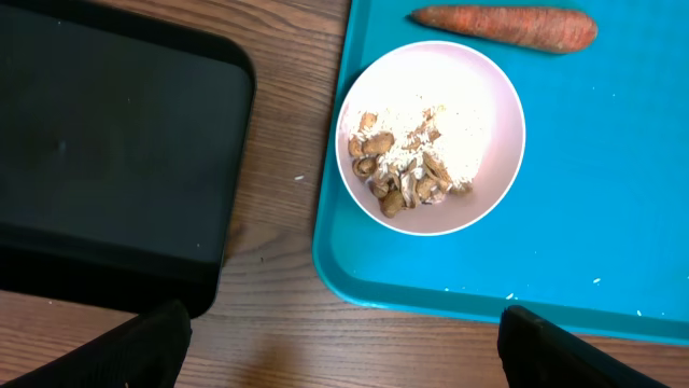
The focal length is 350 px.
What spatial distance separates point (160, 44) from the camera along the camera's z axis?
0.770ft

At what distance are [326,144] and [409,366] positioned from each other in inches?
8.00

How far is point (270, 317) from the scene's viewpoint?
0.284 metres

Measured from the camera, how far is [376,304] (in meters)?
0.270

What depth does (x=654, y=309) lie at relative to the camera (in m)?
0.306

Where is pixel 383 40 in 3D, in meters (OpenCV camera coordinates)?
(0.027, -0.109, 0.246)

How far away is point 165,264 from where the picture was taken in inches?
10.49

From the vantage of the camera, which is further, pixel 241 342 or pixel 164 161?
pixel 241 342

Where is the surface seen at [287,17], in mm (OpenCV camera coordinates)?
(-40, -123, 241)

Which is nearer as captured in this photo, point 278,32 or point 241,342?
point 278,32

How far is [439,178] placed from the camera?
234mm

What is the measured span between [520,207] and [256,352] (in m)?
0.246

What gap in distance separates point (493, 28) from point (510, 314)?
0.681 feet

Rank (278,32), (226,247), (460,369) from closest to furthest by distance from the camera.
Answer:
(278,32)
(226,247)
(460,369)

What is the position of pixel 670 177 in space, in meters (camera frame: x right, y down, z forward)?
(0.265, -0.015, 0.283)

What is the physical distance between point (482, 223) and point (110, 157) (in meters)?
0.284

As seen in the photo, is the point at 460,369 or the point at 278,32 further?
the point at 460,369

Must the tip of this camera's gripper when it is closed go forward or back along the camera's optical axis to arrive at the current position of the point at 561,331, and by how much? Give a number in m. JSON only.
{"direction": "back", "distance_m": 0.020}

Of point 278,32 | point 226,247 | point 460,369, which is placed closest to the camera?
point 278,32

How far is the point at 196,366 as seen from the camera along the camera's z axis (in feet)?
0.944

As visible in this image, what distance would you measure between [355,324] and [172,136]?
204 mm

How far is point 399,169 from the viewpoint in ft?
0.778

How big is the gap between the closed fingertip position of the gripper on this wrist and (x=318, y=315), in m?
0.203

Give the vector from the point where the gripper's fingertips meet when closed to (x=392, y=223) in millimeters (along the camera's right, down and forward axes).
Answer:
(31, -15, 134)

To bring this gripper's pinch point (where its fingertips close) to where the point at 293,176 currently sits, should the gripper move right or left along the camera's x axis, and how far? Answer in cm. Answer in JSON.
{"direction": "left", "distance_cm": 3.8}

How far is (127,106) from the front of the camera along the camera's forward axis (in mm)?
242

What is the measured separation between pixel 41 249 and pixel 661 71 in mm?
487
